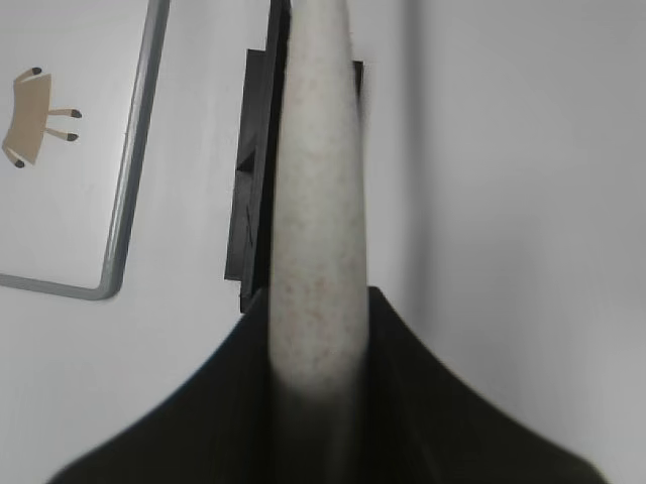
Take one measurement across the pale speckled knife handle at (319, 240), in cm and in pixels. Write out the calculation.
True span ≈ 1.8 cm
Opposite edges: (273, 240), (364, 240)
Span in pixels = 364 − 273 = 91 px
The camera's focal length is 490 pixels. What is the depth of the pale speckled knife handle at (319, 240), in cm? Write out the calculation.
Distance from the camera = focal length × true span / span in pixels = 490 × 1.8 / 91 = 9.7 cm
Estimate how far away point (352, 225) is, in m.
0.09
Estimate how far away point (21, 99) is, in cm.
33.5
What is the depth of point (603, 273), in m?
0.35
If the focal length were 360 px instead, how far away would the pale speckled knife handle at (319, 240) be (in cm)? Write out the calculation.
Distance from the camera = focal length × true span / span in pixels = 360 × 1.8 / 91 = 7.1 cm
